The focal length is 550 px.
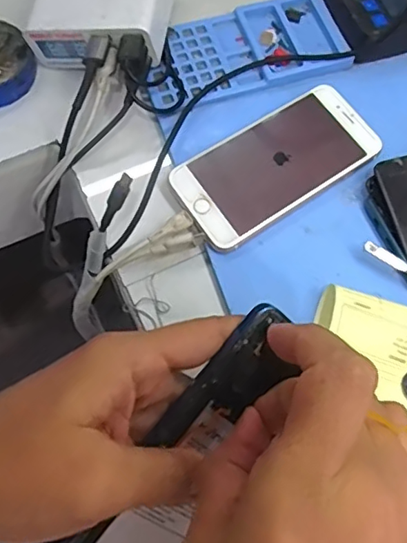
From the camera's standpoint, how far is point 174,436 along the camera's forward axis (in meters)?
0.259

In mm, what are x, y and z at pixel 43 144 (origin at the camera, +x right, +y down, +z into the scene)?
(-107, -86, 371)

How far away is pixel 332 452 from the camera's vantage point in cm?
17.5

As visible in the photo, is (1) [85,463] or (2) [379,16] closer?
(1) [85,463]

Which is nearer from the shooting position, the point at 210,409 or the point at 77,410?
the point at 77,410

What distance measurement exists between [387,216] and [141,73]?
0.186 m

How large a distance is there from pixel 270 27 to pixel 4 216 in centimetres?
25.0

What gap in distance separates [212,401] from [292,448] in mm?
86

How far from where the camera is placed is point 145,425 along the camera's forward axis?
0.867 feet

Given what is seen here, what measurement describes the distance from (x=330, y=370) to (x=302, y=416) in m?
0.017

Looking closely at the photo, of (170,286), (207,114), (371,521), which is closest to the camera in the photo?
(371,521)

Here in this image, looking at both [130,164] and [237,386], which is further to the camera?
[130,164]

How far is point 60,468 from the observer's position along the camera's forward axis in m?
0.212

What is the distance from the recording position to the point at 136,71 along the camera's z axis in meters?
0.348

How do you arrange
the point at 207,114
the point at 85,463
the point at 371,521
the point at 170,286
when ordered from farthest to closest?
the point at 207,114 > the point at 170,286 > the point at 85,463 > the point at 371,521

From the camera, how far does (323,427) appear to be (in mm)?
176

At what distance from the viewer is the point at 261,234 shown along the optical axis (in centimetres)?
34.3

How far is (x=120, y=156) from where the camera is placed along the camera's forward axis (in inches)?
14.60

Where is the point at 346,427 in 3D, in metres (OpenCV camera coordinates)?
(0.046, 0.049, 0.178)

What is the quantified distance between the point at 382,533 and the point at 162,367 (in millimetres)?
109

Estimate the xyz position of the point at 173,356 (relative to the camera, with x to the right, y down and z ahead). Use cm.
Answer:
(-1.3, 3.7, 25.0)

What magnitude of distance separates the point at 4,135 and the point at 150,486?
0.256m

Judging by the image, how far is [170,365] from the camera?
250mm
